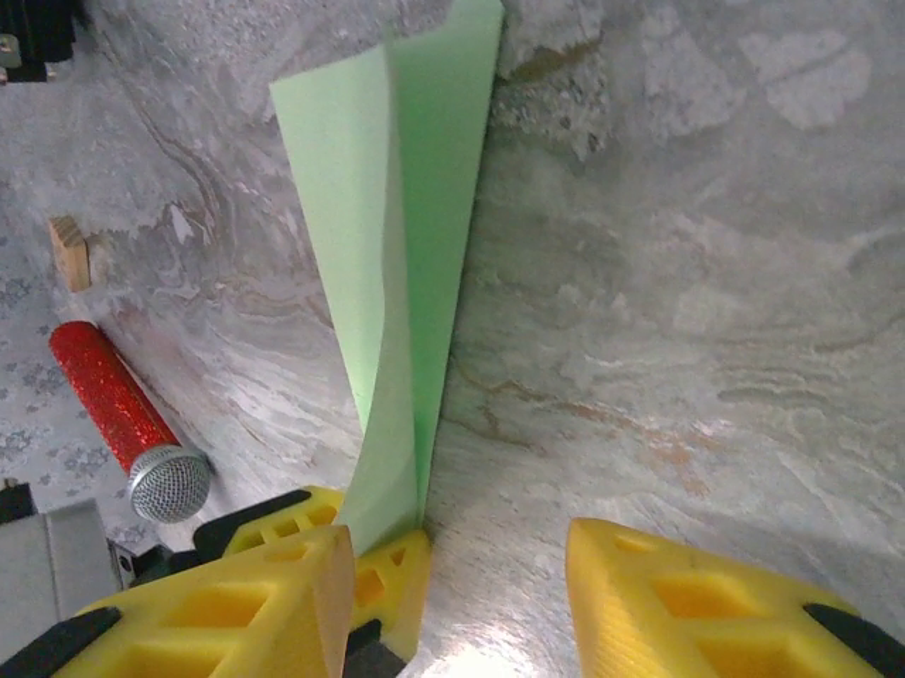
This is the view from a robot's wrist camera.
<question>Say whether the paper plane at 402,212 is less than 18 centimetres from the pincer tips. (Y/N)</question>
<answer>Y</answer>
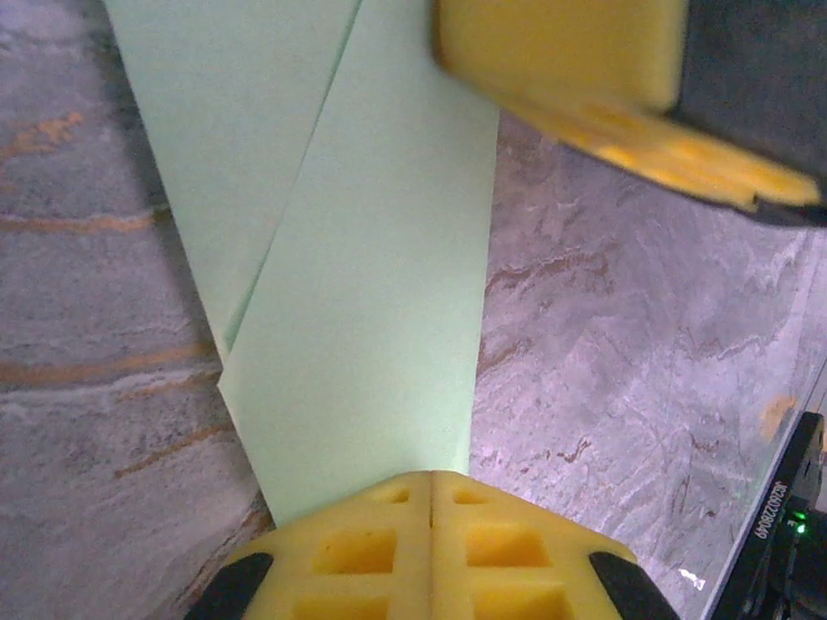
<question>Say whether the light-green paper at 363,323 is less than 5.5 centimetres from the pincer tips. (Y/N)</question>
<answer>Y</answer>
